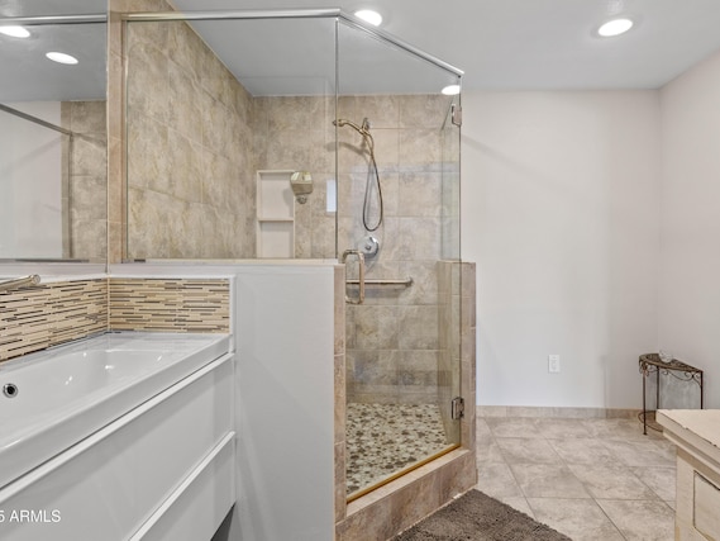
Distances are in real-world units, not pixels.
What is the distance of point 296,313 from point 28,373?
0.80m

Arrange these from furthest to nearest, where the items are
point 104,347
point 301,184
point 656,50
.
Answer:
point 656,50 → point 301,184 → point 104,347

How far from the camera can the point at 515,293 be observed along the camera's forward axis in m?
2.97

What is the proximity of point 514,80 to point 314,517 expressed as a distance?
290 centimetres

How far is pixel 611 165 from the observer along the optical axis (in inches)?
113

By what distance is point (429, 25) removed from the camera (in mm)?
2136

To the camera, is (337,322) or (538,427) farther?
(538,427)

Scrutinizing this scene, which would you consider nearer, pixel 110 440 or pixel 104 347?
pixel 110 440

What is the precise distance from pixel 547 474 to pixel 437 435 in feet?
2.31

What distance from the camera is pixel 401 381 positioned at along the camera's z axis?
7.47 ft

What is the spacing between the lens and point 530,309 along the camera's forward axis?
9.71 ft

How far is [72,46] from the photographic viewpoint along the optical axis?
1.43m

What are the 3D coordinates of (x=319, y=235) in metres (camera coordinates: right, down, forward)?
(-0.18, -0.16, 1.76)

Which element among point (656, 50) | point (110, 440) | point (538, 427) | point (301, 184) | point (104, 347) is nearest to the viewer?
point (110, 440)

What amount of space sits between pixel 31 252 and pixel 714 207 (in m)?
3.44

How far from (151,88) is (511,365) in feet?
9.31

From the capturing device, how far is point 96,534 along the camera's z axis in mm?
858

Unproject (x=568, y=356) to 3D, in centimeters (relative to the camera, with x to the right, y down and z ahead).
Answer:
(158, 65, 294)

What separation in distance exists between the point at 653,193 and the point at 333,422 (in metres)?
2.87

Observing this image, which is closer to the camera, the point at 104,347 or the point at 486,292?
the point at 104,347

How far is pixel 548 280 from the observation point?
116 inches

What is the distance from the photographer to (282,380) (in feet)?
5.15

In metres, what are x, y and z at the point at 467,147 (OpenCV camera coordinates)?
(0.82, -0.93, 2.99)
